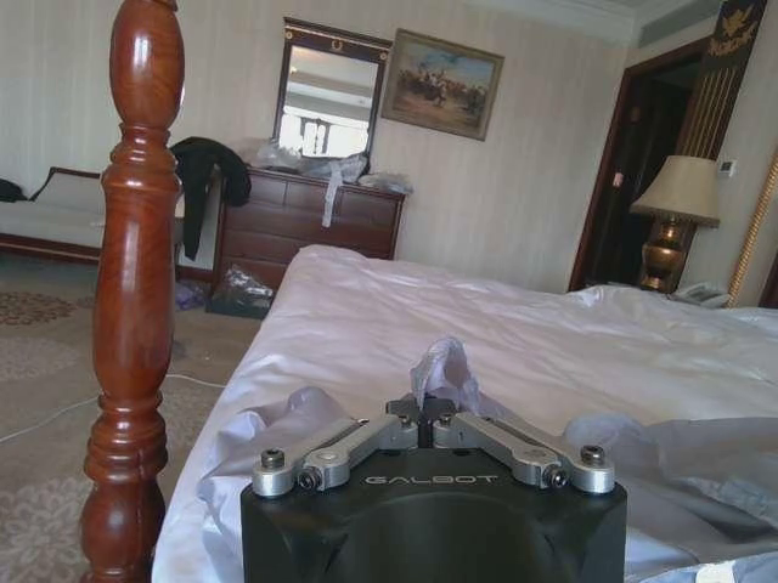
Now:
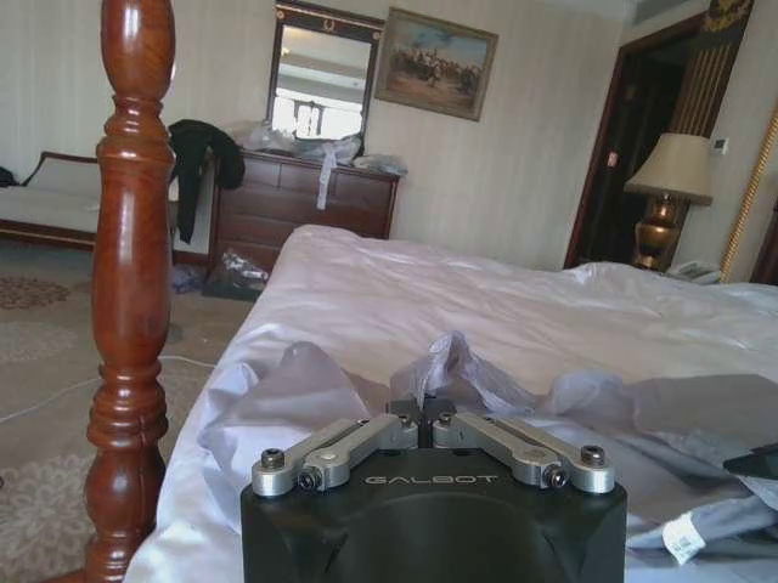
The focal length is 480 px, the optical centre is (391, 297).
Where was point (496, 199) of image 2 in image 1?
[501, 218]
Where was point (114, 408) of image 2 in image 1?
[113, 441]
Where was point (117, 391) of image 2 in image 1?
[116, 424]
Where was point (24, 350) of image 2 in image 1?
[26, 367]
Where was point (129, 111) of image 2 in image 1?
[136, 139]
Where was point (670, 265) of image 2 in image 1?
[677, 287]
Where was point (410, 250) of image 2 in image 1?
[415, 272]
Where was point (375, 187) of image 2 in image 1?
[380, 205]
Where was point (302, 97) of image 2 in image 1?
[308, 115]
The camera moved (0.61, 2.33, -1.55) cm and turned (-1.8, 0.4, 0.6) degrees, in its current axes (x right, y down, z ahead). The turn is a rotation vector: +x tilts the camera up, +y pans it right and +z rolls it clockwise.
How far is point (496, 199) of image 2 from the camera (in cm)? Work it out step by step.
In image 1: (501, 218)
Lens distortion: small
Corrected for the turn = (501, 218) rotated by (1.8, -0.4, -0.6) degrees = (497, 201)
Parallax in y = 201 - 199 = 2 px, too small to triangulate
Estimated depth ~ 381.4 cm
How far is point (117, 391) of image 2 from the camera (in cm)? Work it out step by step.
In image 1: (116, 424)
Lens distortion: small
Corrected for the turn = (116, 424) rotated by (1.8, -0.4, -0.6) degrees = (115, 411)
Parallax in y = 411 - 391 = 20 px
Pixels from centre = 411 - 297 = 114 px
Depth = (focal length * move down - pixels from centre * move ahead) / parallax = (480 * 2.33 - 114 * (-1.55)) / 20 = (1118.4 - (-176.7)) / 20 = 1295.1 / 20 = 64.8 cm
